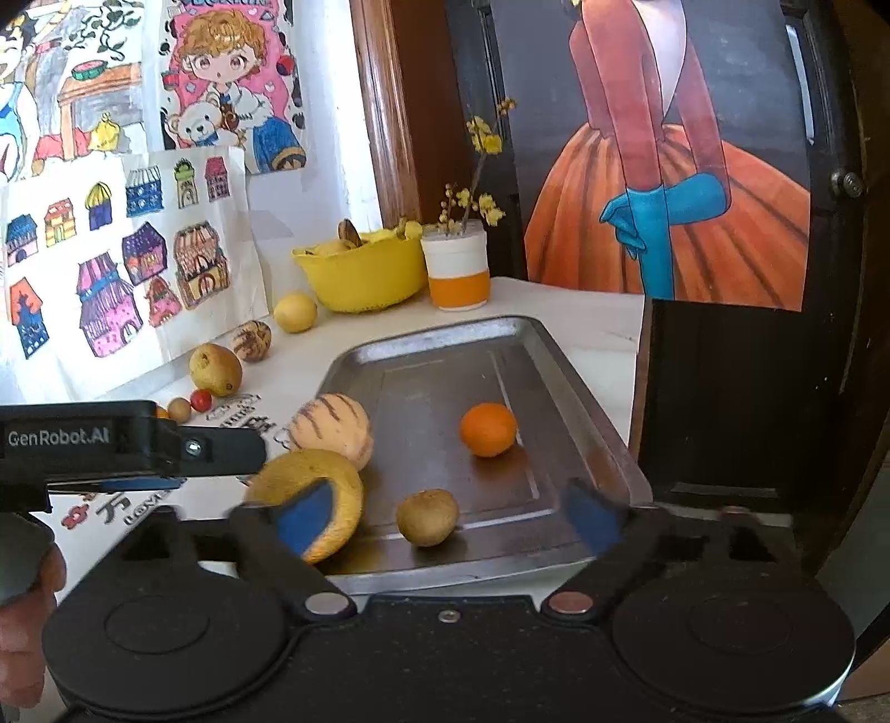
Which is the shorter object by length in real life, the lemon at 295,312 or the small brown round fruit at 428,515? Return JSON.
Answer:
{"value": "small brown round fruit"}
To end up at the metal tray at 415,385, does the lemon have to move farther from the camera or closer to it? Return JSON.
Answer:
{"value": "closer"}
Ignoring horizontal offset, is the small brown round fruit at 428,515 down or up from the metal tray at 415,385 in the frame? Return JSON.
Answer:
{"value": "down"}
